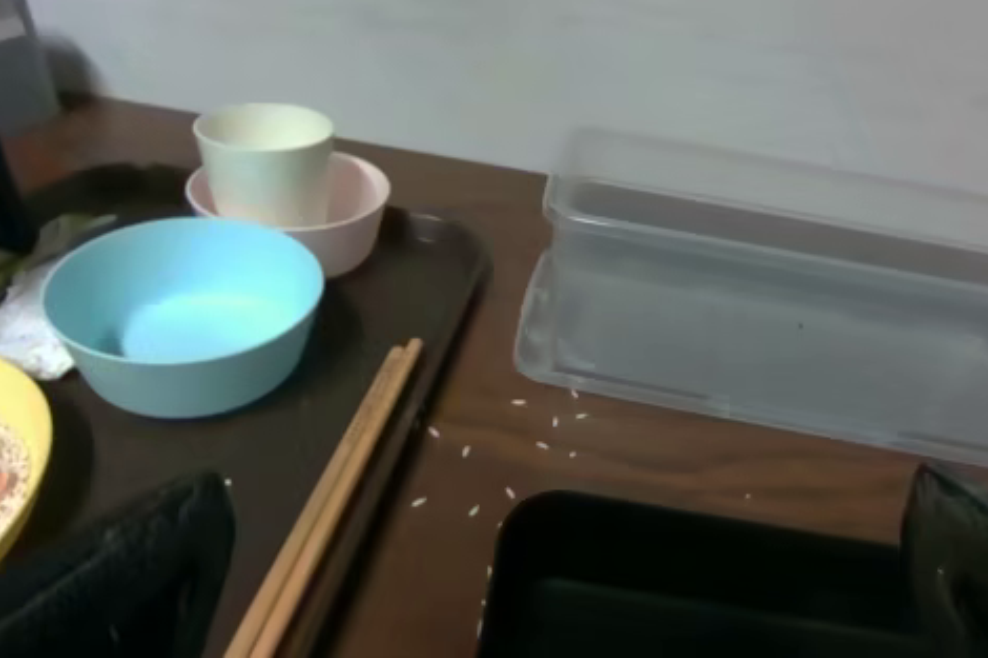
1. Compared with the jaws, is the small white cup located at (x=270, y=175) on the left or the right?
left
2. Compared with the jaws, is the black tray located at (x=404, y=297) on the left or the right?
left
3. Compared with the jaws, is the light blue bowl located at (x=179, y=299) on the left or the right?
left
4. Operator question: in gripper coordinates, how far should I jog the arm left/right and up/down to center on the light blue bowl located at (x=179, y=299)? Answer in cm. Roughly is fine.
left by 20 centimetres and down by 9 centimetres
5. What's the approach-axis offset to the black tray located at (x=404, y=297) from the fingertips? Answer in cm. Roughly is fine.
30 centimetres
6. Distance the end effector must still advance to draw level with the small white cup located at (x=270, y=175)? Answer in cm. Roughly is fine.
29 centimetres
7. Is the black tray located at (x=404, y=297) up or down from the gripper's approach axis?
down
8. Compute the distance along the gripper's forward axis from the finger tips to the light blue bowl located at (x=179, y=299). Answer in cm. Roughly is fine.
25 centimetres
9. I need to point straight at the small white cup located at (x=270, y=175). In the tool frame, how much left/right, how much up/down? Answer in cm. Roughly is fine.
left by 16 centimetres and down by 3 centimetres
